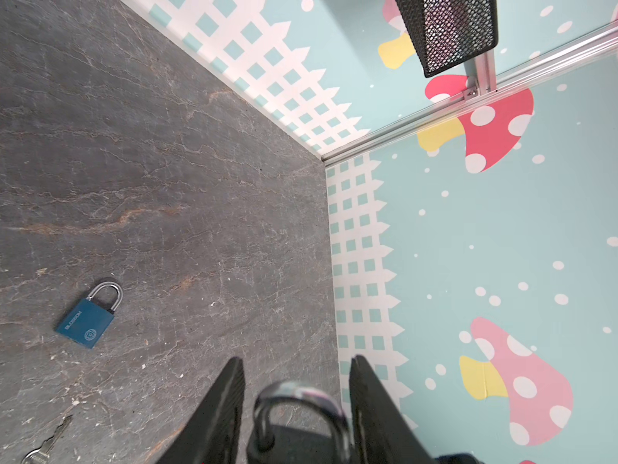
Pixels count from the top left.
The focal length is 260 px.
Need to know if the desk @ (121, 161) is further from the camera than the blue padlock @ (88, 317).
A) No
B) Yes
B
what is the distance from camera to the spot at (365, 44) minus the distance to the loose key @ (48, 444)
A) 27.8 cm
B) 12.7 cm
A
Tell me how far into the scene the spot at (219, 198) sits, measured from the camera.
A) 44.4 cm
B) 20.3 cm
A
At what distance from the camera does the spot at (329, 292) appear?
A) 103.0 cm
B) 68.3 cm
B
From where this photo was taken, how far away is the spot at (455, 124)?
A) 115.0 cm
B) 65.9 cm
B
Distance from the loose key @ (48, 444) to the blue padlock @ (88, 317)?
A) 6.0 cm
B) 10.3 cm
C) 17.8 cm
B
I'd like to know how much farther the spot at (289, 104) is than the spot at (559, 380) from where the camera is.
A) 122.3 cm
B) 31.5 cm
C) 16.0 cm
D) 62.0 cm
C
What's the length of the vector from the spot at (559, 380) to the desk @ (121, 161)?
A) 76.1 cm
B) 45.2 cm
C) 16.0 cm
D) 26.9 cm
A
